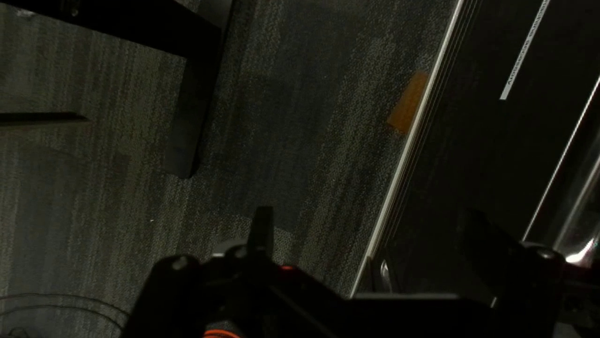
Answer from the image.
Tell me the distance between the camera and the spot at (42, 246).
about 0.973 meters
Tell me the distance between the camera and the spot at (276, 95).
about 0.802 meters
Tell me the distance between the camera and the spot at (387, 42).
about 0.749 meters
Tell me the distance between the camera and the spot at (26, 93).
about 0.887 meters
Tell me the distance between the camera and the spot at (331, 186).
about 0.831 meters
Tell me the distance between the camera and the spot at (349, 200).
about 0.832 meters
In this picture, how far from the camera is the spot at (275, 190)?
about 0.852 meters
